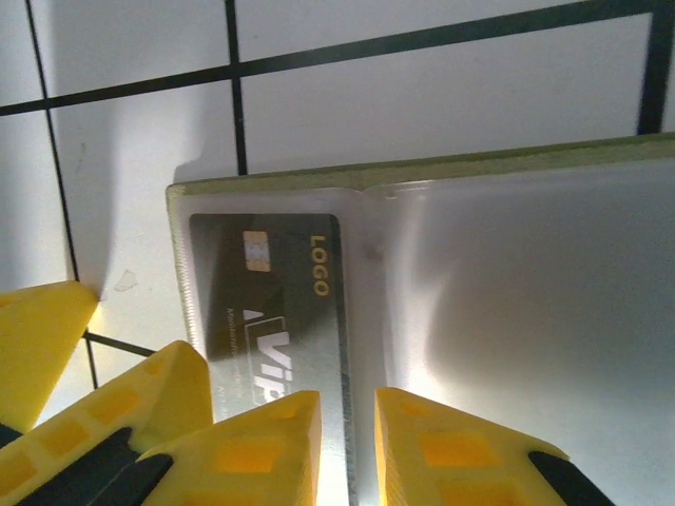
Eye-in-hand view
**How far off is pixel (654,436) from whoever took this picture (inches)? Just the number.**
3.4

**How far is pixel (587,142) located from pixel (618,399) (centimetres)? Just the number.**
5.5

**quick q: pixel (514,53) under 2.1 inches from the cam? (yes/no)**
No

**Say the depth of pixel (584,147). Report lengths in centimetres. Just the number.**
8.3

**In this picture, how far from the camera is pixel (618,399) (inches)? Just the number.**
3.5

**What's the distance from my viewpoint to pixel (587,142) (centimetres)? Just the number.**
8.2

